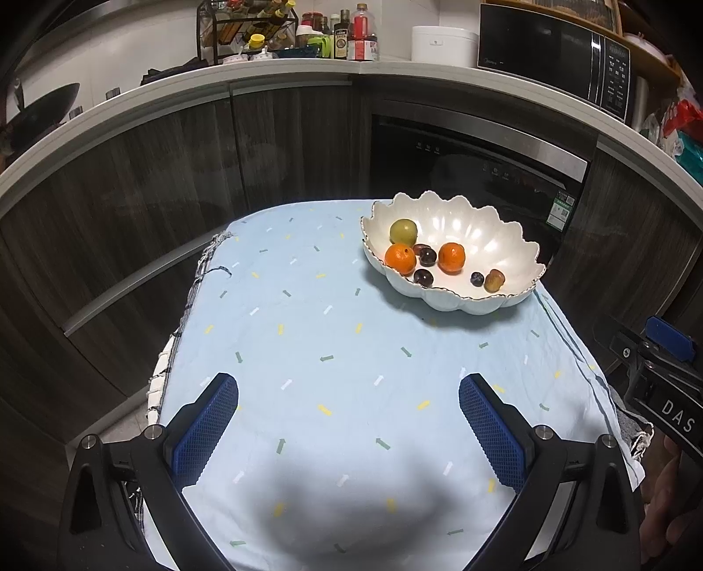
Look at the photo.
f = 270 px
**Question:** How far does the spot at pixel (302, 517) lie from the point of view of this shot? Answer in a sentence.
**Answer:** The z-distance from the camera to the spot at pixel (302, 517) is 17.3 centimeters.

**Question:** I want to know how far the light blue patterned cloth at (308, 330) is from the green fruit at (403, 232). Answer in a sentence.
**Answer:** A straight line from the light blue patterned cloth at (308, 330) to the green fruit at (403, 232) would be 21.6 centimeters long.

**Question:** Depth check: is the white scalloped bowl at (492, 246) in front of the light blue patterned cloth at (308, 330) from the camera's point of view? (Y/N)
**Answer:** N.

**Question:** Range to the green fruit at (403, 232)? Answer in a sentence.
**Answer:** Along the camera's viewing axis, the green fruit at (403, 232) is 41.0 centimeters out.

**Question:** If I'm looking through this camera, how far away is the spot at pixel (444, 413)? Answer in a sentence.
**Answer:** The spot at pixel (444, 413) is at a depth of 24.4 centimeters.

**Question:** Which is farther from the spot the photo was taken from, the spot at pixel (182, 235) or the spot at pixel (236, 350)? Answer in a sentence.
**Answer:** Out of the spot at pixel (182, 235) and the spot at pixel (236, 350), the one further from the camera is the spot at pixel (182, 235).

